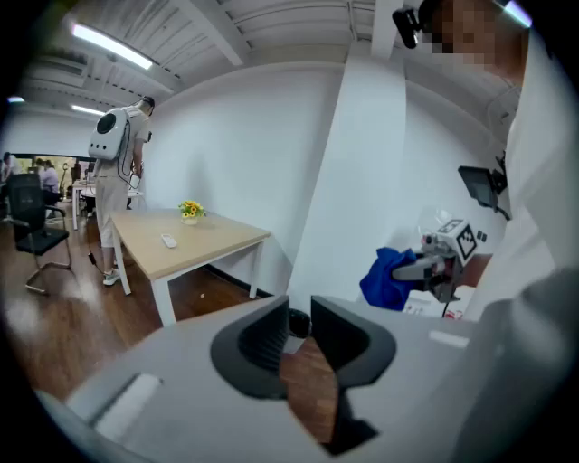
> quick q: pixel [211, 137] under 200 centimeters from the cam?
Yes.
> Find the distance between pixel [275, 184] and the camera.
115.1 centimeters.
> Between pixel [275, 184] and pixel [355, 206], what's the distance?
70.6 centimeters.
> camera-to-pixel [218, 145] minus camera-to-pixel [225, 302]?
19.6 centimeters.
